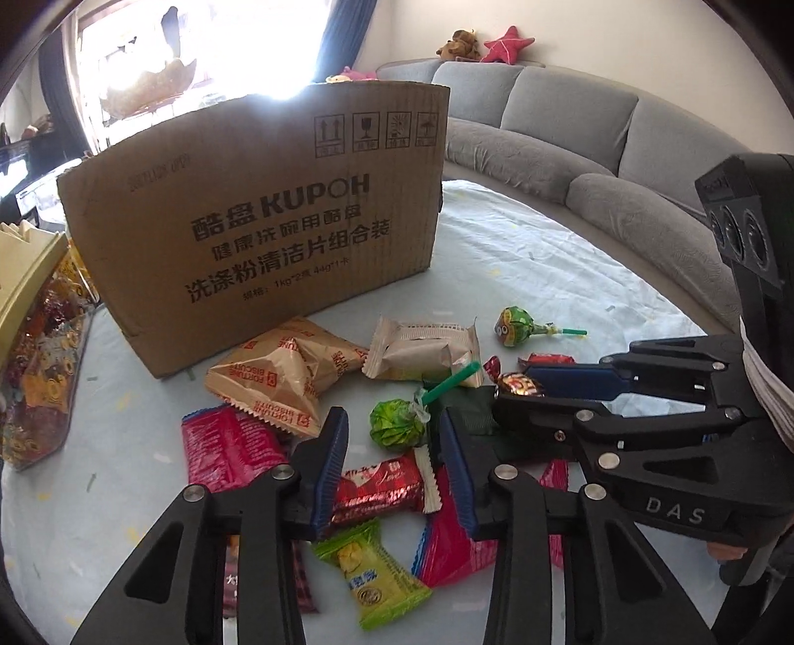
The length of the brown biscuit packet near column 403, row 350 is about 59 millimetres.
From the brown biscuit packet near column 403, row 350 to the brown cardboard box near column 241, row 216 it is 111 millimetres.
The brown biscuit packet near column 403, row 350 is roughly 31 millimetres across.
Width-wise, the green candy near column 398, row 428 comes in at 24 millimetres.
